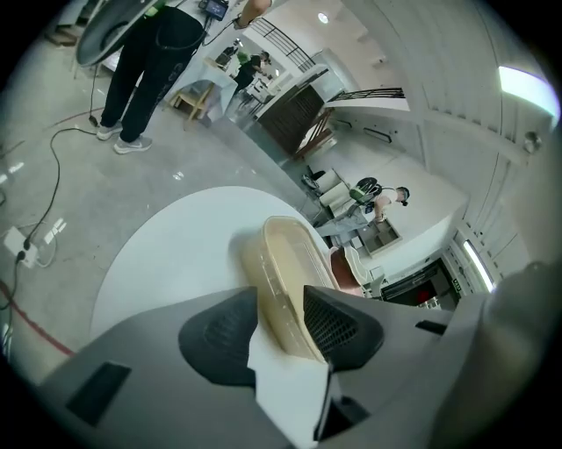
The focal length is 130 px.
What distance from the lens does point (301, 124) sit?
4.48 metres

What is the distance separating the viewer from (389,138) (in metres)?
2.48

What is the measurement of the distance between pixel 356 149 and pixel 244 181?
464.1 cm

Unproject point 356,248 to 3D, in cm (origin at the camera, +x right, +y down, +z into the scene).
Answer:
(129.4, 42.4, 205.2)

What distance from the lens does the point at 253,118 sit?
321.2 cm

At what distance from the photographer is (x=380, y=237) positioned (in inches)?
84.55

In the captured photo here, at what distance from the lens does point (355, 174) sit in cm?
363.3

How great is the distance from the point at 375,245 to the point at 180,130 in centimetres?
348.9

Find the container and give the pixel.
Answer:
[285,262]

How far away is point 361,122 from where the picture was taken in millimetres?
3785

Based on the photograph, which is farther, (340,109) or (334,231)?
(340,109)

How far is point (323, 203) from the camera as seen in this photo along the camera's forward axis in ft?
11.14

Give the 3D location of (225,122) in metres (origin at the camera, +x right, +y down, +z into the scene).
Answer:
(-0.778, -1.435, 1.532)

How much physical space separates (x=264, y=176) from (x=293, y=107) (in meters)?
4.32

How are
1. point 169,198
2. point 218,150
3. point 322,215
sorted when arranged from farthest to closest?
point 322,215, point 218,150, point 169,198

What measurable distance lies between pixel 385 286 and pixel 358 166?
424.9cm

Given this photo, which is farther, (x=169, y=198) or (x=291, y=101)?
(x=291, y=101)

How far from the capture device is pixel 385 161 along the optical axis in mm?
2999
